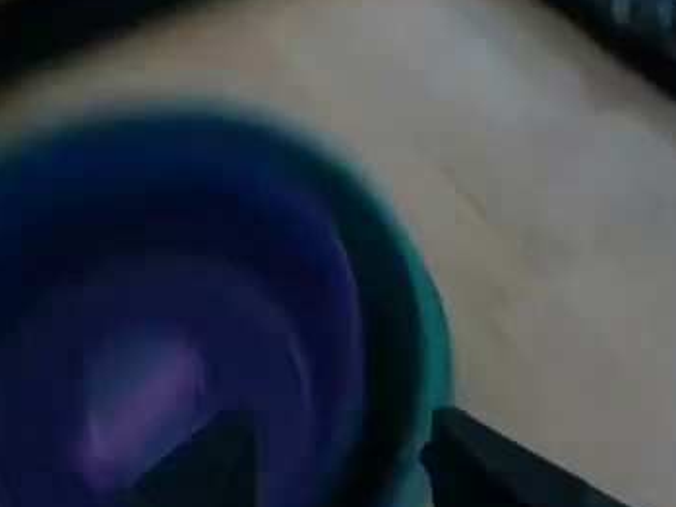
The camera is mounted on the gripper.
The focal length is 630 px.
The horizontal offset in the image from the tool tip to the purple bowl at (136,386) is 52 mm to the left.
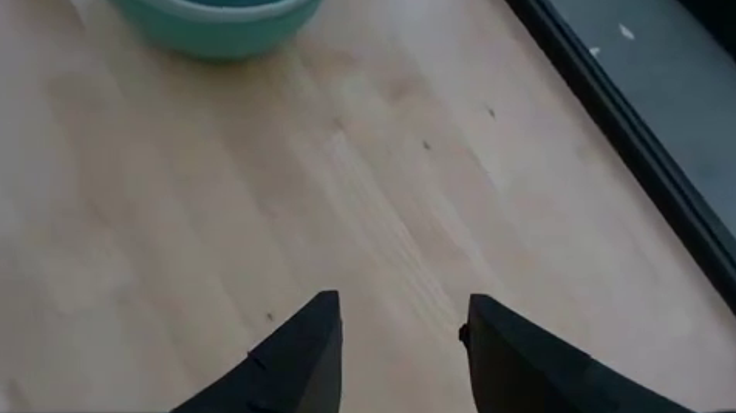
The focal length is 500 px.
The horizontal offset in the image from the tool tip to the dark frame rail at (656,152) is 253 mm to the right.
